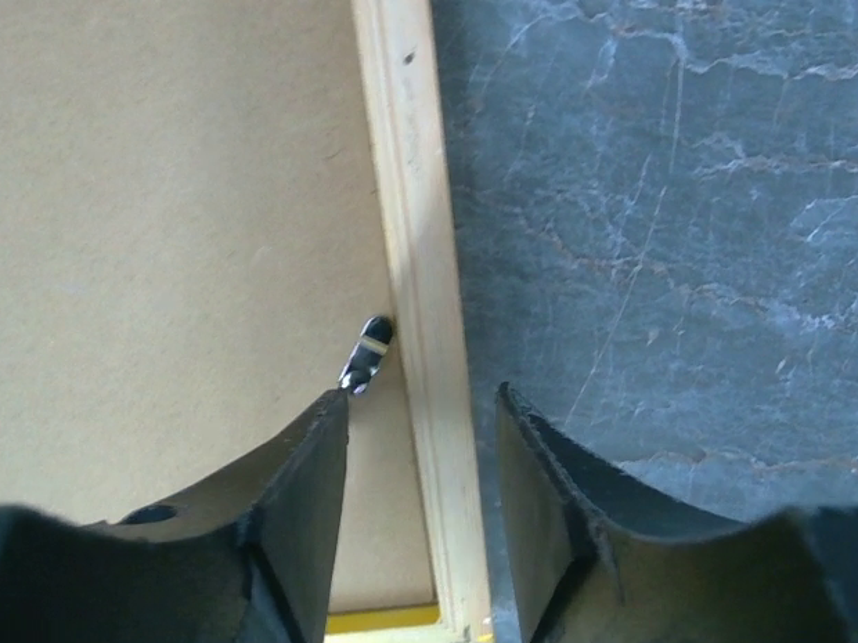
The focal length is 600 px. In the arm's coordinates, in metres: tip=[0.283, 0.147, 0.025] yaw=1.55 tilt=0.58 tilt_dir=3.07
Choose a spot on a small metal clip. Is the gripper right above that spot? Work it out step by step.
Small metal clip: pixel (363, 365)
Going straight down, the gripper lands at: (420, 391)
Offset right in the picture ≈ -0.015 m
Offset up in the picture ≈ 0.007 m
Picture right, in the arm's axes = (cos(yaw), sin(yaw)) = (cos(1.55), sin(1.55)) = (0.021, 1.000)
Picture up, in the arm's axes = (-sin(yaw), cos(yaw)) = (-1.000, 0.021)
Move = offset right × picture right + offset up × picture up = -0.015 × (0.021, 1.000) + 0.007 × (-1.000, 0.021) = (-0.007, -0.015) m
Target = tip + move = (0.283, 0.147) + (-0.007, -0.015) = (0.276, 0.132) m
Length of the move = √((-0.007)² + (-0.015)²) = 0.017 m
Lined up (within 0.02 m)? 0.017 < 0.02, so yes
